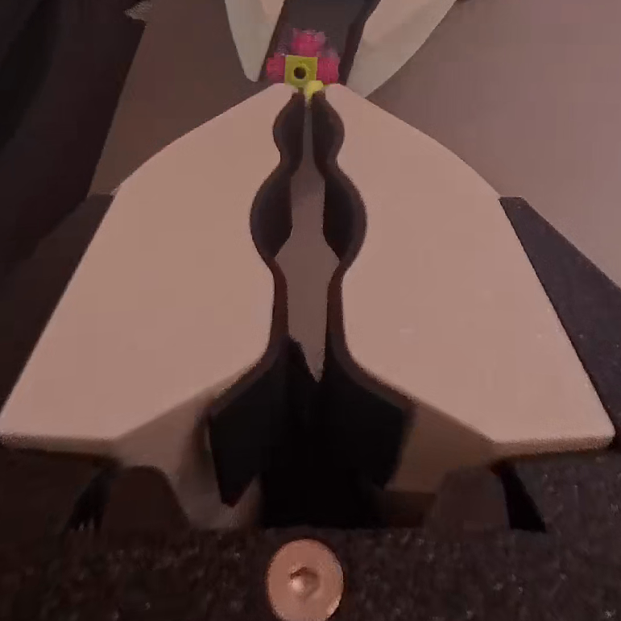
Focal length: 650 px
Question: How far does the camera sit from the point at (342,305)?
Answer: 0.082 m

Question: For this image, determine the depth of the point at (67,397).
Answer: 0.073 m

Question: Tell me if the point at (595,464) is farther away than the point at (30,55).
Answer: no

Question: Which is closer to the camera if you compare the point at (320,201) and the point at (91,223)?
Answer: the point at (91,223)

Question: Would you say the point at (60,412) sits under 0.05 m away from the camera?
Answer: no

